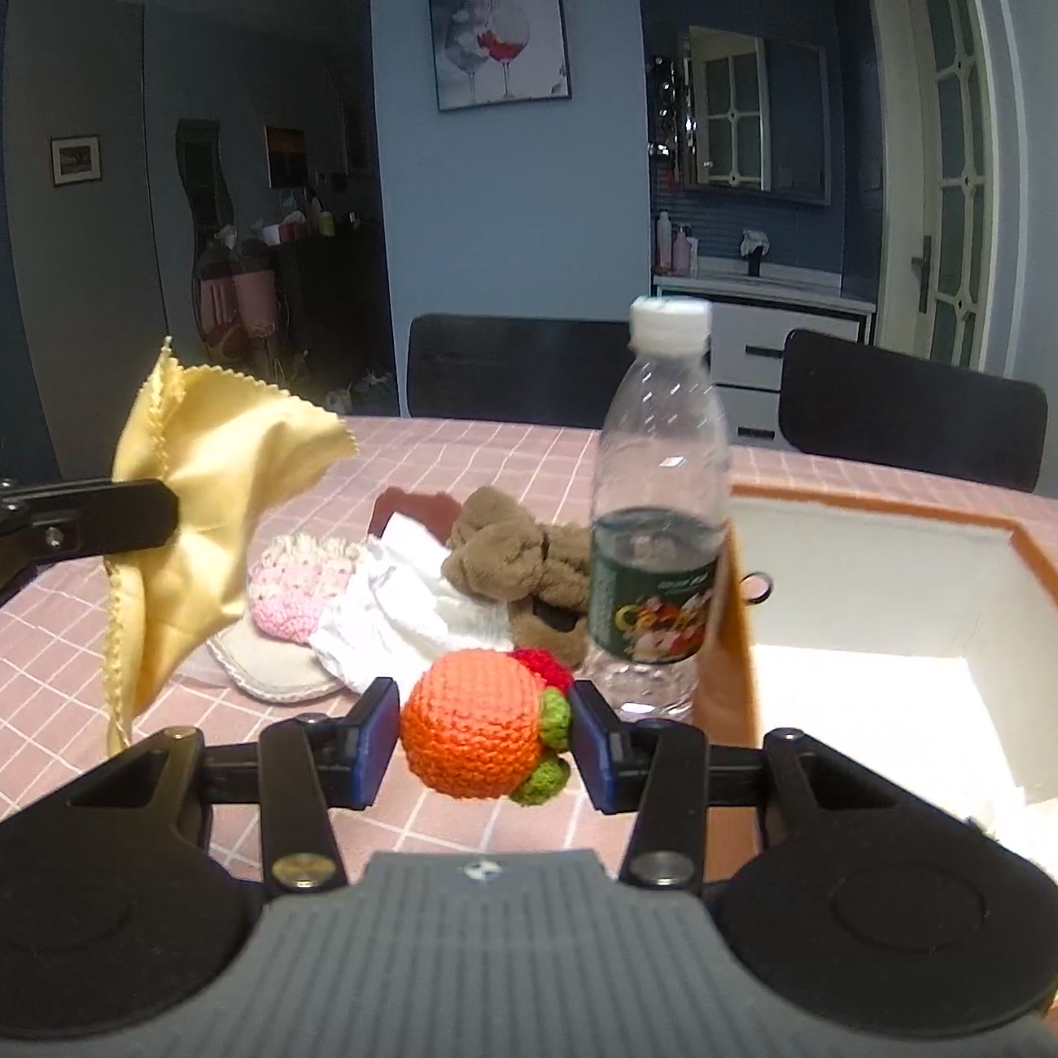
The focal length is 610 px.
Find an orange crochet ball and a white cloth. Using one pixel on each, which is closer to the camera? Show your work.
Orange crochet ball: pixel (471, 725), depth ≈ 14.3 cm
White cloth: pixel (398, 615), depth ≈ 33.9 cm
Compare the depths: 14.3 < 33.9
Closer to the camera: orange crochet ball
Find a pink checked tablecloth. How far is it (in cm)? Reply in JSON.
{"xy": [48, 692], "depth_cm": 35.0}
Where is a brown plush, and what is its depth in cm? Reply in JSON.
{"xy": [520, 554], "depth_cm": 34.7}
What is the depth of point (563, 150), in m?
1.573
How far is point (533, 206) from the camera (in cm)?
169.5
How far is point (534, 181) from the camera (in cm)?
165.4
